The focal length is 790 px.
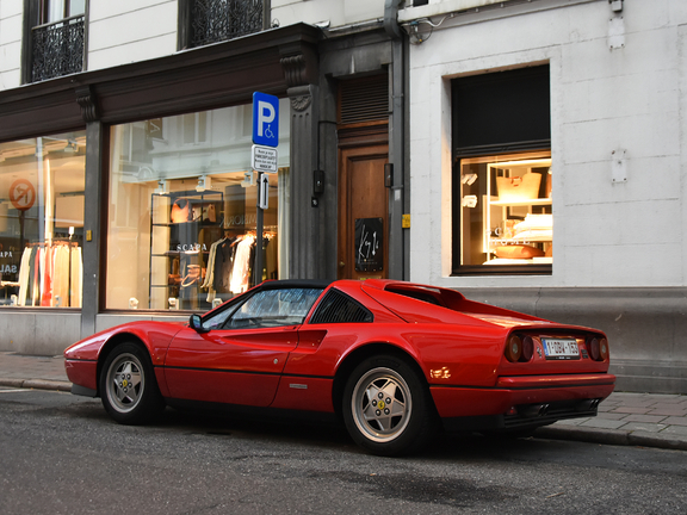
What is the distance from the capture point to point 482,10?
10.2m

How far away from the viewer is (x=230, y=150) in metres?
13.2

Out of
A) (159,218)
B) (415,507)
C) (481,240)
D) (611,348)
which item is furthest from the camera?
(159,218)

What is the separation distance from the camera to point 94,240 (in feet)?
46.5

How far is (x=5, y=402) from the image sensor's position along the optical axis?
838 centimetres

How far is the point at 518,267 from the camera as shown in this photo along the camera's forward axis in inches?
397

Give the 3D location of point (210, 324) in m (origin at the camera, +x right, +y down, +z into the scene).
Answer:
(-1.10, 0.56, 6.52)

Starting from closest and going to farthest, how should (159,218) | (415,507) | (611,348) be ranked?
(415,507) → (611,348) → (159,218)

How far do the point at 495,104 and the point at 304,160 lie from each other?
2924 millimetres

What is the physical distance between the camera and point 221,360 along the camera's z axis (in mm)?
6188

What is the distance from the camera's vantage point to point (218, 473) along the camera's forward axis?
487 cm

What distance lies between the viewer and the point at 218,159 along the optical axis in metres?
13.4

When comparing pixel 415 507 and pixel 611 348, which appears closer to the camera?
pixel 415 507

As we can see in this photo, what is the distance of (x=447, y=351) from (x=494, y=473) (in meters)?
0.82

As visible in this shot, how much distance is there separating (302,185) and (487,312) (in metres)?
5.99

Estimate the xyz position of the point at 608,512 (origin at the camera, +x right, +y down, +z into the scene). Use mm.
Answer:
(1351, 1296, 4016)

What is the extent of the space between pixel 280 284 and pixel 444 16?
5615mm

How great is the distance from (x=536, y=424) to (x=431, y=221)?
215 inches

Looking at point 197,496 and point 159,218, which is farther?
point 159,218

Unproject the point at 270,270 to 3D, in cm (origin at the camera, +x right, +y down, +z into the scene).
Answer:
(-116, 20, 1247)

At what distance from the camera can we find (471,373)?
16.6 ft

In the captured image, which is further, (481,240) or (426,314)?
(481,240)

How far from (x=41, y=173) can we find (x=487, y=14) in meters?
9.72
